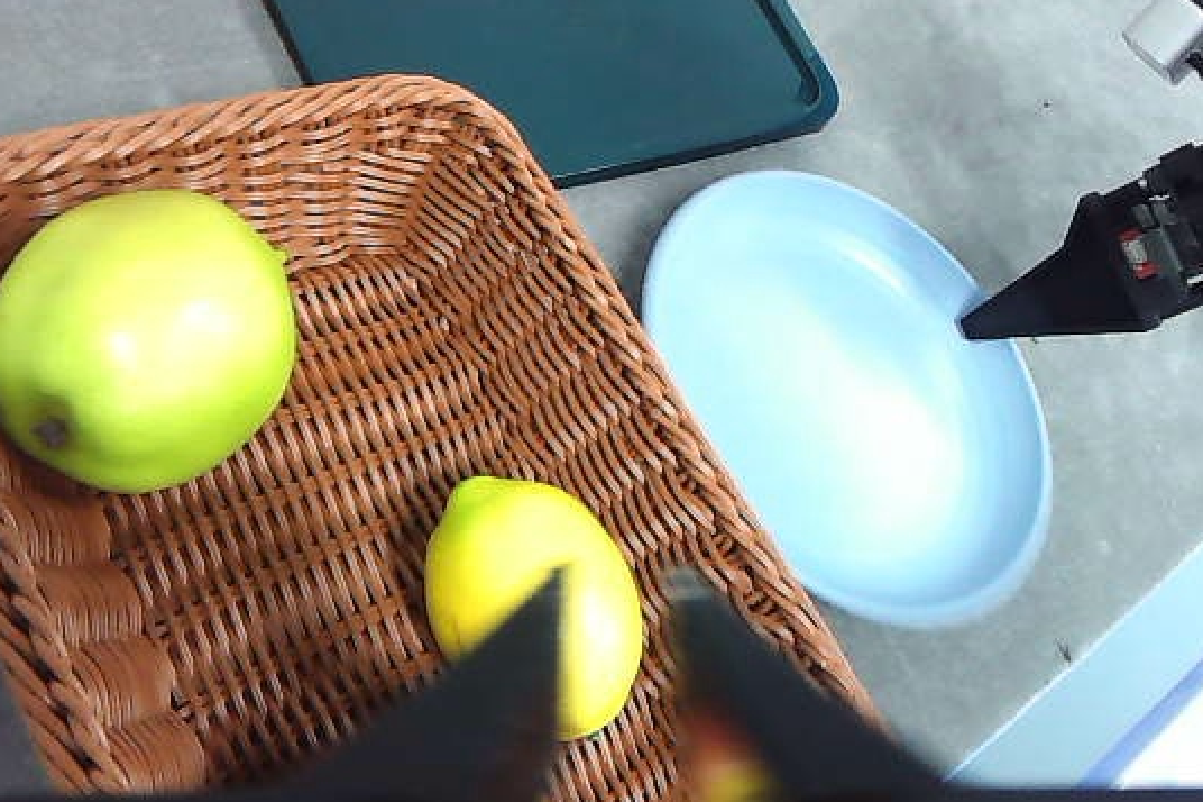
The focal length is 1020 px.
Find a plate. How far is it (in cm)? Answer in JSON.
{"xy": [853, 409], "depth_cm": 44.4}
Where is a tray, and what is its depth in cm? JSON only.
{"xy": [528, 5], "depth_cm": 46.4}
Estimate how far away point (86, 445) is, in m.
0.247
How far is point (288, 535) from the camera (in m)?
0.304
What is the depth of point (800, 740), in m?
0.085
